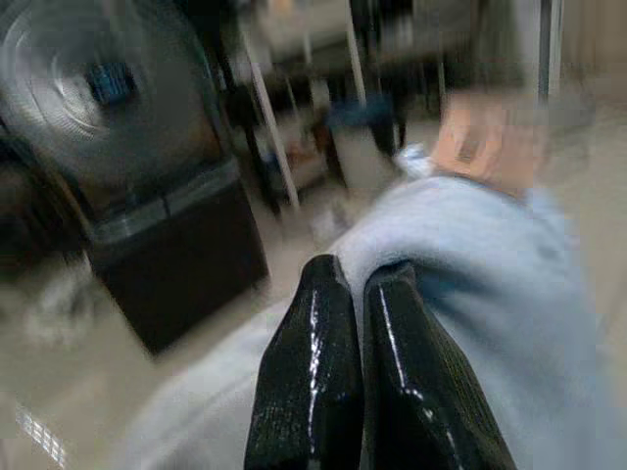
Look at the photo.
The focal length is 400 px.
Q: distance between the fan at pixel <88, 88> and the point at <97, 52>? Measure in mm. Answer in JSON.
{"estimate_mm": 79}
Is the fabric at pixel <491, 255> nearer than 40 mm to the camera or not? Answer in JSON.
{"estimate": false}
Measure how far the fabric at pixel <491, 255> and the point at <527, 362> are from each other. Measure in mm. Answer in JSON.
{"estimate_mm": 28}
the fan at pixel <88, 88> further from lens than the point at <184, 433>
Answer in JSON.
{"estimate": true}
